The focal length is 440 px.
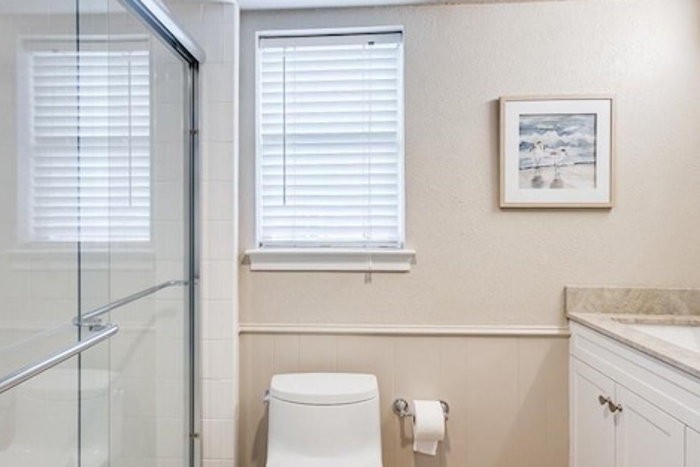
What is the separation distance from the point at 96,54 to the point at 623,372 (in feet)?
6.24

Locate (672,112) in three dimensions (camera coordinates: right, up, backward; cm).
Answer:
(128, 49, -187)

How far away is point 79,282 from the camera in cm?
113

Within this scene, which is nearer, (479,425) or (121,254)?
(121,254)

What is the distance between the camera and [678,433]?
1323 mm

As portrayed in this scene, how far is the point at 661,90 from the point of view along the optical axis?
6.12ft

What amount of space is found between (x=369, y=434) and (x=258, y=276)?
2.48 feet

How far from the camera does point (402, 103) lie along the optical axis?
1.89 meters

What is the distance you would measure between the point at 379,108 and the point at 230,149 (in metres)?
0.66

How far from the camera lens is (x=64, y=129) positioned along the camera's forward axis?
1.13 metres

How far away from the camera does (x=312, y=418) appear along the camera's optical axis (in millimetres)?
1685

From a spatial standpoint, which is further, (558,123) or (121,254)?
(558,123)

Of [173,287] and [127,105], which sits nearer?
[127,105]

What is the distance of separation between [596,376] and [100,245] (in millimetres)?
1738

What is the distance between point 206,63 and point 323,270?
0.98m

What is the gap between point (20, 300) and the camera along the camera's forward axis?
3.60ft

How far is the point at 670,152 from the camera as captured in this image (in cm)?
187

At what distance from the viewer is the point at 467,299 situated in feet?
6.28

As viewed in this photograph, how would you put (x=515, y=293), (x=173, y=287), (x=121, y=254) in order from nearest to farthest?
(x=121, y=254)
(x=173, y=287)
(x=515, y=293)

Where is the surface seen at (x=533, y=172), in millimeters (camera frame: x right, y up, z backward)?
(742, 254, -1873)

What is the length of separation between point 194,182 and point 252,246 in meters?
0.37

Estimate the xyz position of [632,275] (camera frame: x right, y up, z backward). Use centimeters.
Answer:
(113, -16, -190)

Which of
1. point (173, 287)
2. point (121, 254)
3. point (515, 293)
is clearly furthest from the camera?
point (515, 293)
